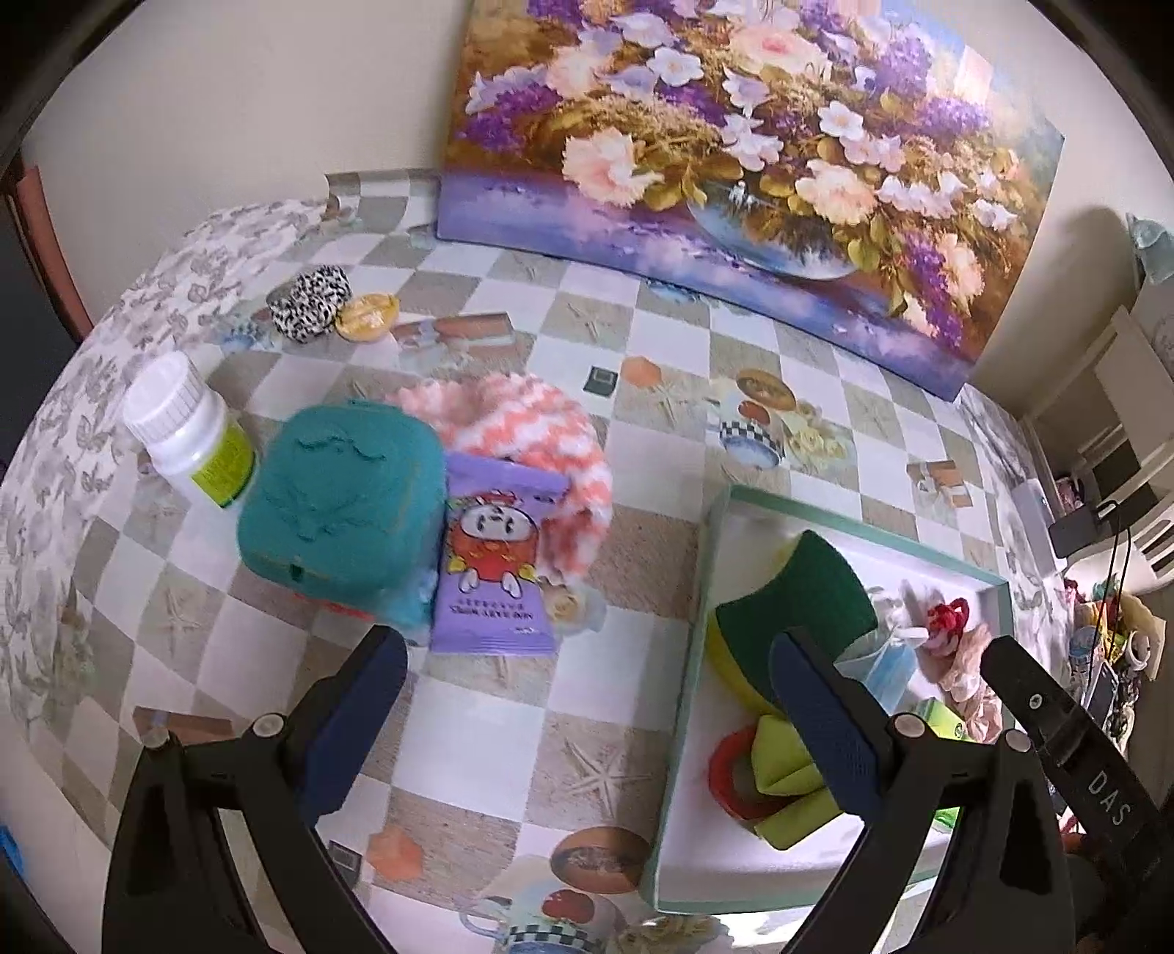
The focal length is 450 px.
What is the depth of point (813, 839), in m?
0.180
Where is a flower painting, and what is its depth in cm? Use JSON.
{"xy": [829, 166], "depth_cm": 26.3}
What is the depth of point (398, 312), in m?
0.303
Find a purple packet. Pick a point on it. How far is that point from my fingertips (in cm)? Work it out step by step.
Where the fingertips would meet: pixel (584, 621), depth ≈ 13.1 cm
Purple packet: pixel (491, 610), depth ≈ 20.6 cm
Ahead = object depth - fingertip depth = 20.6 - 13.1 = 7.5 cm
Right of the fingertips ≈ -4.4 cm
Down from the fingertips ≈ 1.6 cm
Straight-line distance = √(ahead² + right² + down²) = √(7.5² + (-4.4)² + 1.6²) = 8.8 cm
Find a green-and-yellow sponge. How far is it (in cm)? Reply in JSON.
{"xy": [817, 591], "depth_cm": 21.7}
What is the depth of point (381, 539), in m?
0.148
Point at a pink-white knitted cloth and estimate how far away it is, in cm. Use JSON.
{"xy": [519, 419], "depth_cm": 21.1}
